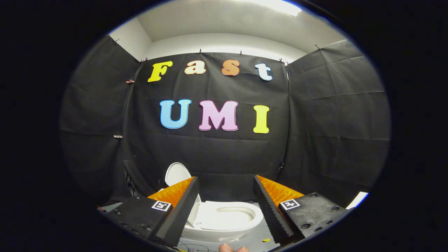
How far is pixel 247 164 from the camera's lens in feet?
3.335

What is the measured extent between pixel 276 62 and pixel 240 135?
4.080ft

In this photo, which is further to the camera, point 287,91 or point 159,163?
point 287,91

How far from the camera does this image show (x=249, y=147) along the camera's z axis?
3.372ft

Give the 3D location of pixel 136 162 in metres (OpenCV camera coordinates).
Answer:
(-0.930, 0.380, 0.864)

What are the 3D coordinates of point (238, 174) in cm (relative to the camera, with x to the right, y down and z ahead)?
(10.3, 46.9, 99.9)

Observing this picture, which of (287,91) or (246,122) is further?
(287,91)

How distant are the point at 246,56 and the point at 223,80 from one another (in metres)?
0.564

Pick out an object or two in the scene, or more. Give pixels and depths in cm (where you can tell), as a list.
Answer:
- black cloth wall (217,157): 98.4 cm
- small white glossy toilet (224,220)
- pale grey floor (257,240)

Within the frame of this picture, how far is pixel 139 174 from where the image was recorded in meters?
0.853

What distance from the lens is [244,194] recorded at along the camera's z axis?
99.7 cm

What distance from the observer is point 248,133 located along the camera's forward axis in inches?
40.82

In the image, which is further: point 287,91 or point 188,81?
point 287,91

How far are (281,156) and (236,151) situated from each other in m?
0.492

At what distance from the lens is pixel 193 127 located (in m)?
0.978

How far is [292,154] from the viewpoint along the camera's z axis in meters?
1.024

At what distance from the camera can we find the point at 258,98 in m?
1.079

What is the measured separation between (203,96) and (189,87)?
7.48 inches
